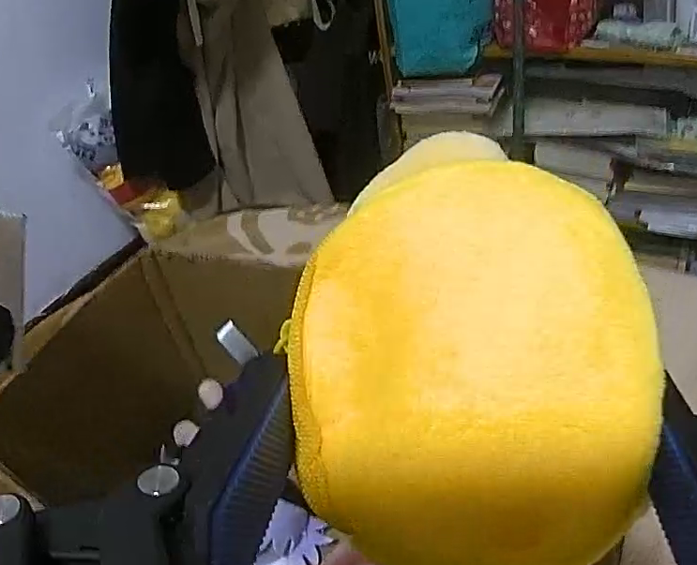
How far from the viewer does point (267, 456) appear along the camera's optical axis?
97 millimetres

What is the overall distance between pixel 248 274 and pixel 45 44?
104.2 cm

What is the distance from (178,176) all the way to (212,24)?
0.957 feet

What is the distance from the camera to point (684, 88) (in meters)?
0.834

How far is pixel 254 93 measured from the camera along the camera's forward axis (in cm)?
104.5

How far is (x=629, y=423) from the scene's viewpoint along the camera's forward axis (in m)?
0.086

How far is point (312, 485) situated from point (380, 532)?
0.015 meters

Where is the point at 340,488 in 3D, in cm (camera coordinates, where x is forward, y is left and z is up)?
(9.7, 0.3, -3.6)

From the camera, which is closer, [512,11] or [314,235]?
[314,235]

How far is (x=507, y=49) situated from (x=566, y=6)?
127mm

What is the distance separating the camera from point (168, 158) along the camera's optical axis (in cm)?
104.5

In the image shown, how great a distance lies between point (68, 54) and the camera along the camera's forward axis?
3.421ft

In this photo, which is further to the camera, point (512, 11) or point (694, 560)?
point (512, 11)

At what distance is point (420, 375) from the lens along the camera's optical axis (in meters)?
0.096

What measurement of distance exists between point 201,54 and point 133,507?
1025 mm

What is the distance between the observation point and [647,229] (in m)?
0.940

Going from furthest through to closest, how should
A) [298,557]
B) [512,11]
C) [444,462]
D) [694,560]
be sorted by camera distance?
[512,11], [298,557], [444,462], [694,560]

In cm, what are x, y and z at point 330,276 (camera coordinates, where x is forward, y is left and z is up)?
(11.4, 0.4, 0.1)

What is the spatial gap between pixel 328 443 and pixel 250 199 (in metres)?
1.122

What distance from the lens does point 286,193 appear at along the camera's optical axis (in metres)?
1.170

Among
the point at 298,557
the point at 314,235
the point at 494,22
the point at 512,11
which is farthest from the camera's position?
the point at 494,22

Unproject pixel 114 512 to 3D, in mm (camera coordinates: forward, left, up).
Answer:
(76, 36, -34)

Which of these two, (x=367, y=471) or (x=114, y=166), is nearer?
(x=367, y=471)
